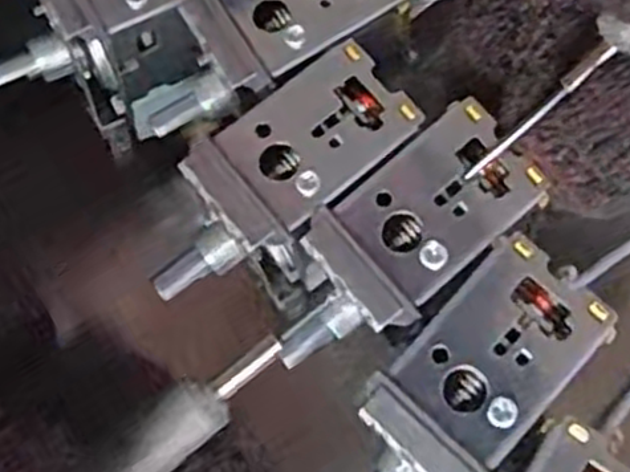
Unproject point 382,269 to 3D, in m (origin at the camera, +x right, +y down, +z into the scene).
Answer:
(0.012, 0.005, 0.149)

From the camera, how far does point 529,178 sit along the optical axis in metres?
0.148

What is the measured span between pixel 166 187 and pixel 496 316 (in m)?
0.116

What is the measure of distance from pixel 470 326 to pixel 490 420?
1.5 centimetres

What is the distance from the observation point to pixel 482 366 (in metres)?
0.142

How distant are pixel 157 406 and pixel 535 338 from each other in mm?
61

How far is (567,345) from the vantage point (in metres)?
0.140

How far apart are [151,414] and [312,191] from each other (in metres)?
0.044

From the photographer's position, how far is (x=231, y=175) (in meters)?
0.154

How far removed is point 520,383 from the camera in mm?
141

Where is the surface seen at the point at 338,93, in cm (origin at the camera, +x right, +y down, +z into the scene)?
(0.5, -2.5, 15.9)

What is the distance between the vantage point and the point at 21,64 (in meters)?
0.177

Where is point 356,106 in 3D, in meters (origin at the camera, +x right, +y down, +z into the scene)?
(0.008, -0.023, 0.158)

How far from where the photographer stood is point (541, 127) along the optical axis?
0.144 metres

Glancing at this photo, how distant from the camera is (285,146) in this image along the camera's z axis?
15.5cm

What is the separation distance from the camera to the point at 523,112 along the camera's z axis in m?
0.148
